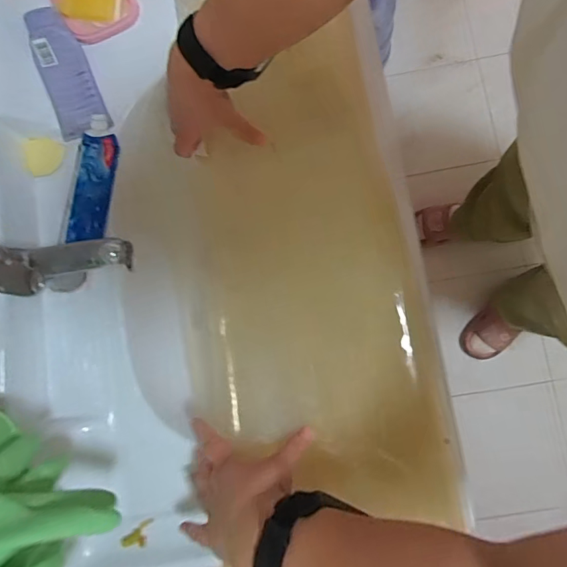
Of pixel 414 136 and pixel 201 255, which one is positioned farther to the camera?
pixel 414 136

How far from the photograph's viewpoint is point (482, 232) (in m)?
1.065

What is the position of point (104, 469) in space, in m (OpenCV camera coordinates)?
(-0.188, 0.192, 0.554)

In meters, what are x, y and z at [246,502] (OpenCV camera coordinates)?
(-0.025, 0.164, 0.389)

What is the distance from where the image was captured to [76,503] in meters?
0.406

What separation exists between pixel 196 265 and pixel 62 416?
218mm

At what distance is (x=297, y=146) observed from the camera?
58.4cm

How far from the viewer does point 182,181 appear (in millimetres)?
590

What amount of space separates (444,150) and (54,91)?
3.263 feet

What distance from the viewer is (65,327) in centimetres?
58.5

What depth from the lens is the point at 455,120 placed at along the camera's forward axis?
119.2cm

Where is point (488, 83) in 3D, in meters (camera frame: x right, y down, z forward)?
(0.590, -0.575, 1.157)

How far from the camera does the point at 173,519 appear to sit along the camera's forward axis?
0.548 m

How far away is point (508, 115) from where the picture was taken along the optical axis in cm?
116.3

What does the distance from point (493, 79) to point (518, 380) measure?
83.9cm

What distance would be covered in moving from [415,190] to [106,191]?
0.879 m

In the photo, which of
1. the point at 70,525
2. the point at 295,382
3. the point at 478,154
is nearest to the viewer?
the point at 70,525

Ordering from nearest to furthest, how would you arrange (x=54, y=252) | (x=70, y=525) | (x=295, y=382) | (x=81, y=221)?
(x=70, y=525)
(x=54, y=252)
(x=295, y=382)
(x=81, y=221)

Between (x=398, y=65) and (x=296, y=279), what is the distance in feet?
3.196

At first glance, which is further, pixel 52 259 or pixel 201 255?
pixel 201 255

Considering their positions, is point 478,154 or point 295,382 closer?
point 295,382

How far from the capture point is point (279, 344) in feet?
1.786

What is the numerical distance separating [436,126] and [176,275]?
0.929 metres
